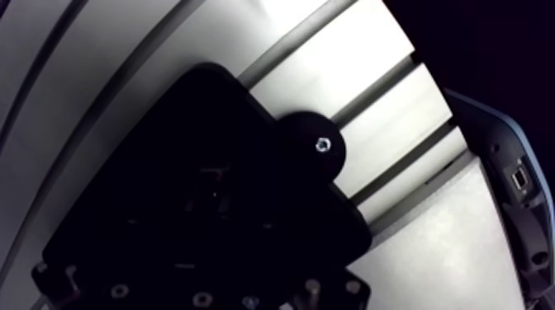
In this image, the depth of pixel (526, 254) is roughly 217 millimetres.
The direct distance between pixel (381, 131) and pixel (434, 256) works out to 110 millimetres.
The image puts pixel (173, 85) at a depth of 154 millimetres.
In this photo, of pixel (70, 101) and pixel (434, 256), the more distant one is pixel (434, 256).
